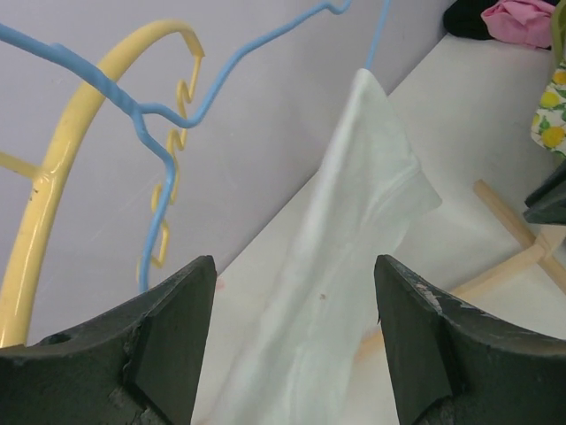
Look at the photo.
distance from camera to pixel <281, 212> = 69 centimeters
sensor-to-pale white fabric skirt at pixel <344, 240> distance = 29 centimeters
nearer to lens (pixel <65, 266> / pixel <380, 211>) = Pixel <380, 211>
